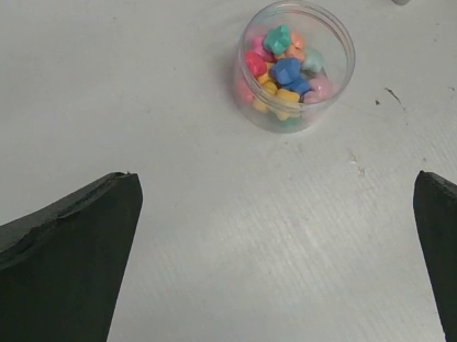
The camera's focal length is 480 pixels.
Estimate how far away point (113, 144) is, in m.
0.353
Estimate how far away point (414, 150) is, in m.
0.389
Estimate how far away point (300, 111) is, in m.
0.341
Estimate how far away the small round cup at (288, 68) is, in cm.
35.7
